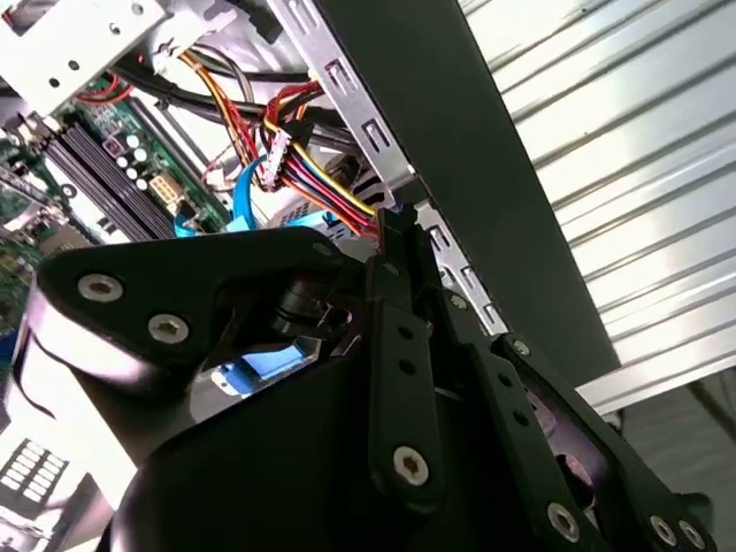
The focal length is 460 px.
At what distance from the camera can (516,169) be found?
0.526 ft

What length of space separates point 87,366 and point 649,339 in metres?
0.477

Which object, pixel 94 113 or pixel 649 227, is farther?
pixel 649 227

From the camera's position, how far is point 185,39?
0.780 feet

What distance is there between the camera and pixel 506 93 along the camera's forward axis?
1.026 feet

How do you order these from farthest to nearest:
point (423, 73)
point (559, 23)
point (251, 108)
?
1. point (559, 23)
2. point (251, 108)
3. point (423, 73)

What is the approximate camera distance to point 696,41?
296mm

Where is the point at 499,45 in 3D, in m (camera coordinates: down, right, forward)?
(-0.150, 0.087, 0.296)

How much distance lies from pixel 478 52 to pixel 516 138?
31 millimetres

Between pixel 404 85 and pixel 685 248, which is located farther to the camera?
pixel 685 248

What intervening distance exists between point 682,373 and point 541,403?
1.433 feet

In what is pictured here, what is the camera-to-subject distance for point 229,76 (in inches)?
11.47

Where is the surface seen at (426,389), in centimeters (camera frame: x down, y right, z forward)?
(2.0, 1.1, 8.1)

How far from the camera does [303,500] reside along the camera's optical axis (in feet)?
0.199

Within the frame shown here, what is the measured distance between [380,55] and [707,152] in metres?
0.320

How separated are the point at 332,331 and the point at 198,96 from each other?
0.209 metres

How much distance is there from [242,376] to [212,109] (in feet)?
0.506

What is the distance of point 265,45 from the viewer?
0.292 m

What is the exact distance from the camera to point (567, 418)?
4.09 inches

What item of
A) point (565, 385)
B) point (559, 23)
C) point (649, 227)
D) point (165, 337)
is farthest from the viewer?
point (649, 227)

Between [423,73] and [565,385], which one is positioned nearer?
[565,385]

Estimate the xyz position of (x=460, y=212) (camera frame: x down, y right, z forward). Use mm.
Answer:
(-23, 35, 169)

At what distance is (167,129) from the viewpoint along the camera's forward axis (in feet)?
1.027
